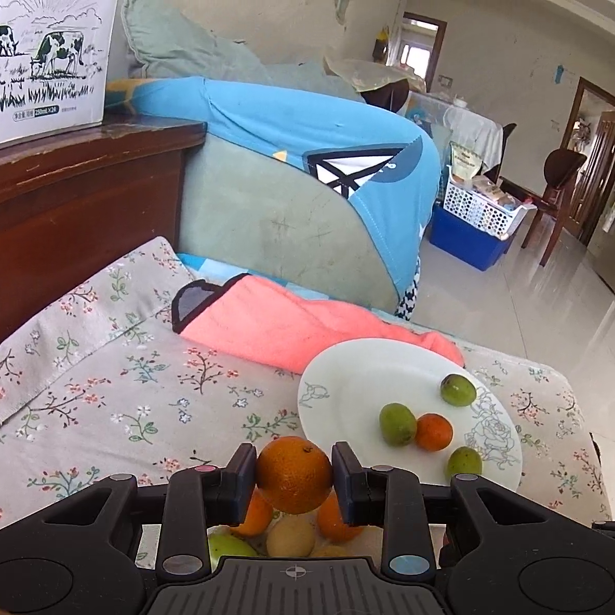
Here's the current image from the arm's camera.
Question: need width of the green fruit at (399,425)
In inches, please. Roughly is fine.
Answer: 1 in

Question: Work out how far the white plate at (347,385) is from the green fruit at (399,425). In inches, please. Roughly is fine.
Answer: 3 in

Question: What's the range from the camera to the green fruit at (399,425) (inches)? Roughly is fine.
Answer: 11 in

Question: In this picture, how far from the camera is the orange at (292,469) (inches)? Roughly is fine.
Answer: 5 in

